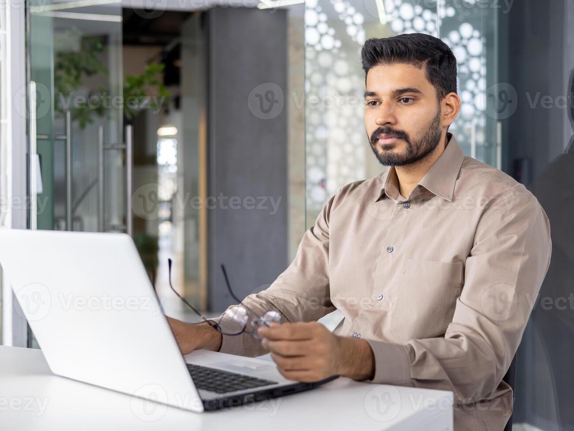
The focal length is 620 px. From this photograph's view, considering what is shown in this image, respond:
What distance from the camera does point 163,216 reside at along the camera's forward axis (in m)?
6.84

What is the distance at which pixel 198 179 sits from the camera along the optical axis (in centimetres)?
626

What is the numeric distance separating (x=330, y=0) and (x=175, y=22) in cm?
443

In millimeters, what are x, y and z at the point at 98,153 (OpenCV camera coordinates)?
(-967, -319, 3186)

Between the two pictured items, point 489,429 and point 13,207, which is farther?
point 13,207

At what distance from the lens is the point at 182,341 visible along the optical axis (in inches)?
45.9

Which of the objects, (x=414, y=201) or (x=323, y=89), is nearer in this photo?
(x=414, y=201)

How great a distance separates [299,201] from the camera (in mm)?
5897

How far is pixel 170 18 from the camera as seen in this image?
651 cm

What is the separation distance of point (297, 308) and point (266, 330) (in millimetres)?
630

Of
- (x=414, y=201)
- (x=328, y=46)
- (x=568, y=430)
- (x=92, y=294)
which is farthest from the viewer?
(x=328, y=46)

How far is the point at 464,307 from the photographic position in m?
1.19

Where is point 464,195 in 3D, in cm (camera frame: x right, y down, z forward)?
(40, -4, 139)

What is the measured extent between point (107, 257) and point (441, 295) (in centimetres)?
76

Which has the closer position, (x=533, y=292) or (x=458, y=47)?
(x=533, y=292)

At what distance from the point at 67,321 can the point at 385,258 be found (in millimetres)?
744

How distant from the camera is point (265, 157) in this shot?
5.80 meters

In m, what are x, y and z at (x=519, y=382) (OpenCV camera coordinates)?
(0.79, 0.56, 2.07)

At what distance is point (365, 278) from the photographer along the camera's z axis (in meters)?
1.47

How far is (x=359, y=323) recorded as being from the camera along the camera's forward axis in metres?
1.44

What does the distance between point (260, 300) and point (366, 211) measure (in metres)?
0.35

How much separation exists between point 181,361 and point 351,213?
862mm

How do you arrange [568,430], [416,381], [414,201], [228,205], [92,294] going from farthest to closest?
[228,205] > [568,430] > [414,201] > [416,381] > [92,294]
